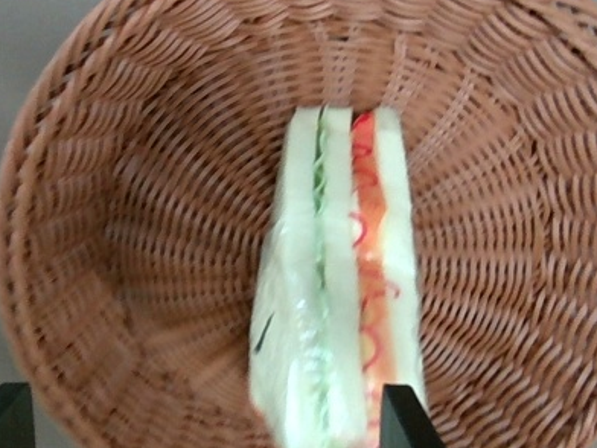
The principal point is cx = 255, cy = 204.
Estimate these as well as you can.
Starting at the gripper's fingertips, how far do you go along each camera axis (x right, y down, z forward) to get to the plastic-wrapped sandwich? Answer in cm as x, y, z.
(4.2, -1.7, 5.0)
